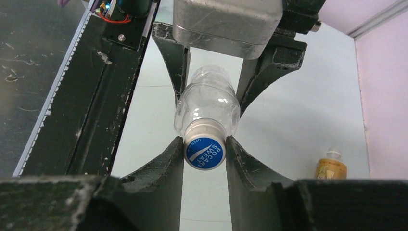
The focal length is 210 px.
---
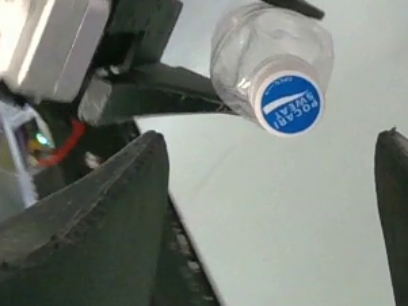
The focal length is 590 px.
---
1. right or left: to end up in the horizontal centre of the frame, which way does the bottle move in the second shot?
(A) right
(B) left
(B)
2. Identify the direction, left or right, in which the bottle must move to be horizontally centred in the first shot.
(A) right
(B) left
(B)
